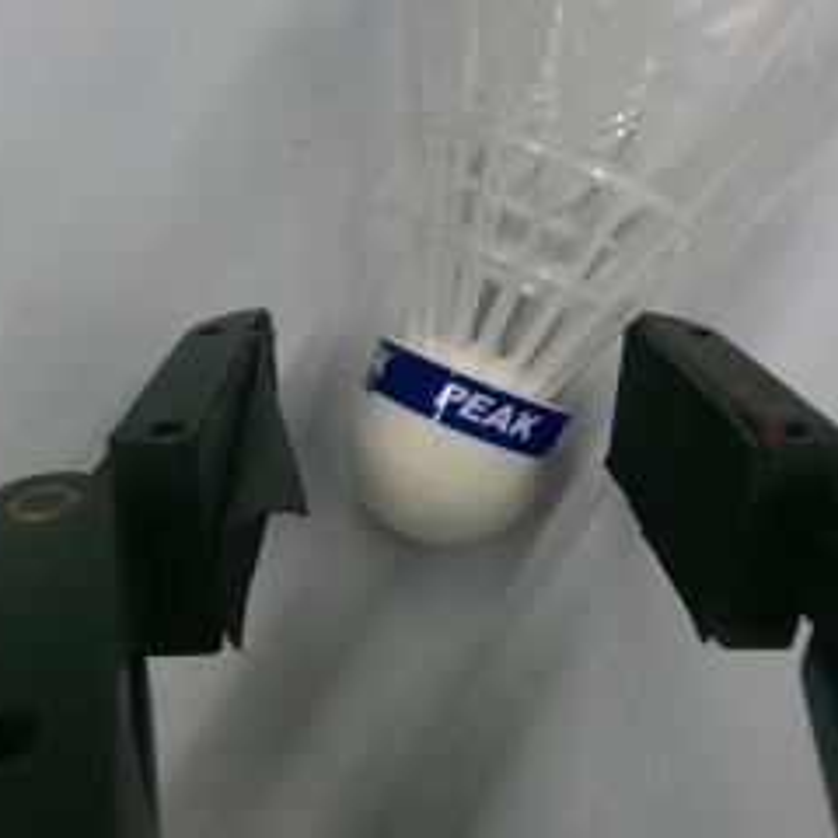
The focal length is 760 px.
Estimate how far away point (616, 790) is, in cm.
10.9
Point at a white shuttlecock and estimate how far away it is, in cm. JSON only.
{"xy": [616, 116], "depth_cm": 6.8}
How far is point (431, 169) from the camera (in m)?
0.077
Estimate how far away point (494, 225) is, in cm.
8.0
